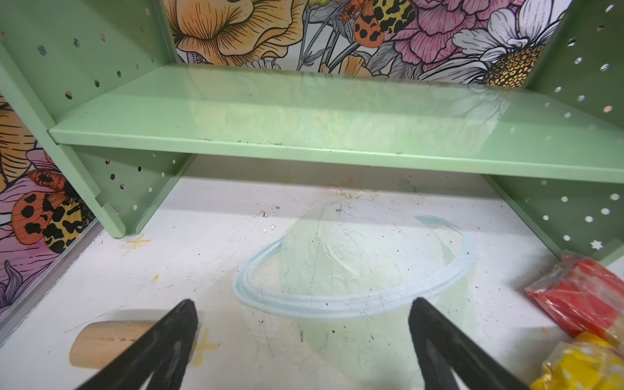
Seen from the camera, the spot at pixel [476, 116] lies at a depth of 215 mm.
Looking at the spot at pixel [339, 125] and the spot at pixel [167, 164], what sits nearer the lens is the spot at pixel [339, 125].
From the spot at pixel [513, 287] to the spot at pixel [476, 116] it is 167 mm.
Along the camera's viewing axis, the spot at pixel [525, 141] is 179 mm out.
Measured from the camera, the farther of the spot at pixel [513, 287] and the spot at pixel [269, 360] is the spot at pixel [513, 287].
The camera sees the spot at pixel [54, 350] at a depth of 164 mm.
As the crow flies, the spot at pixel [339, 125] to the spot at pixel [269, 360] is 183 mm.
